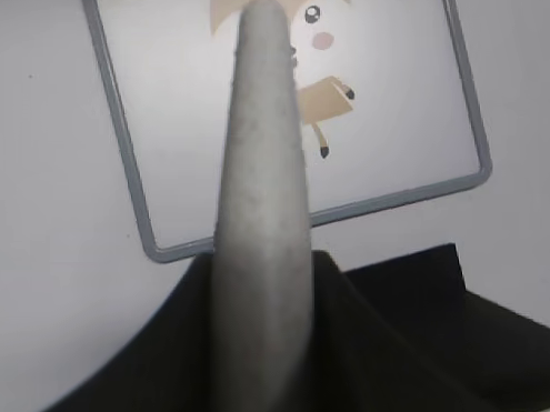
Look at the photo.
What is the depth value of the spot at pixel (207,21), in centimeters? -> 32.3cm.
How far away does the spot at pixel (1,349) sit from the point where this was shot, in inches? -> 12.9in.
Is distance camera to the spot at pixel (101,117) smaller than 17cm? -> Nope.
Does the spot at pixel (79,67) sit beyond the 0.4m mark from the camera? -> Nope.
